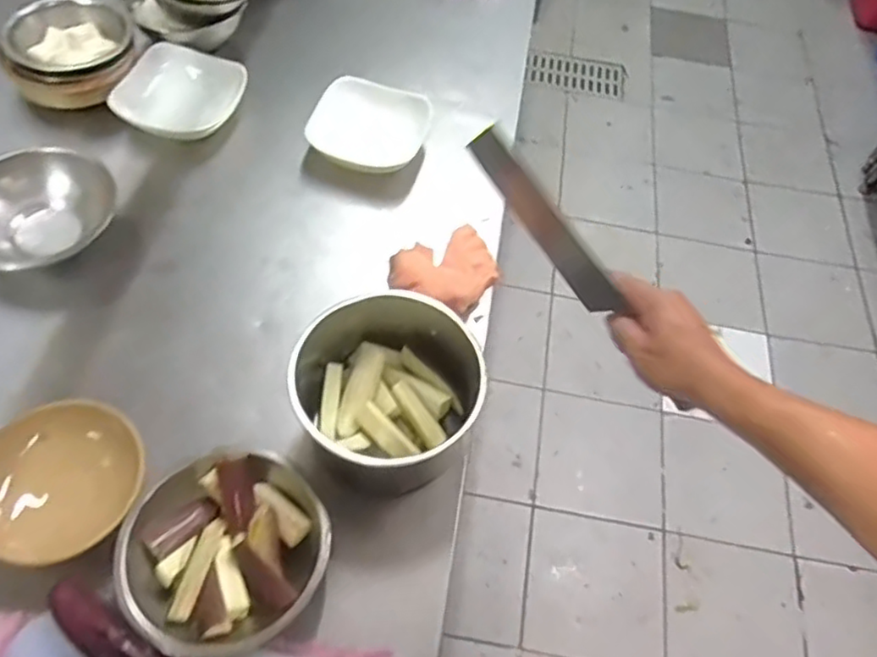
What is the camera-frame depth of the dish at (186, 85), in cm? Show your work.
Opposite edges: (124, 77), (235, 109)
Real size across the view ≈ 15.6 cm
Apparent size = √((235 − 124)² + (109 − 77)²) = 116 px
Focal length ≈ 660 px
Distance = focal length × real size ÷ apparent size = 660 × 15.6 ÷ 116 = 88.8 cm
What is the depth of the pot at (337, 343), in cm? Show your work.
Opposite edges: (390, 290), (390, 495)
Real size across the view ≈ 20.5 cm
Apparent size = 495 − 290 = 205 px
Distance = focal length × real size ÷ apparent size = 660 × 20.5 ÷ 205 = 66.0 cm
